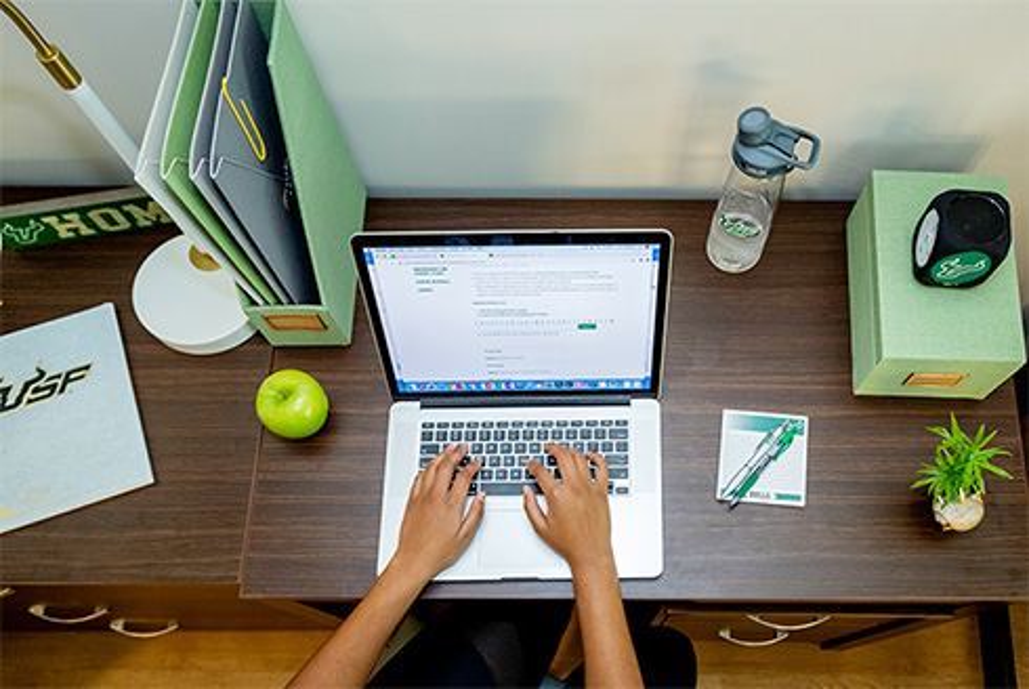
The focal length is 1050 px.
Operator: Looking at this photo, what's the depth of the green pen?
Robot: About 129 centimeters from the camera.
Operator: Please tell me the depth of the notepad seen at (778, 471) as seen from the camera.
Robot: 129 centimeters from the camera.
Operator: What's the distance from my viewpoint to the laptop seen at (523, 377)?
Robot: Looks like 128 centimeters.
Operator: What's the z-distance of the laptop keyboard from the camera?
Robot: Close to 130 centimeters.
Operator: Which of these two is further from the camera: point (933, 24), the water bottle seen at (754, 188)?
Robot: The water bottle seen at (754, 188), by depth.
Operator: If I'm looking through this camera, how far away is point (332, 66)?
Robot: Roughly 129 centimeters.
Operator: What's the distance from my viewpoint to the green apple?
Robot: Somewhere near 128 centimeters.
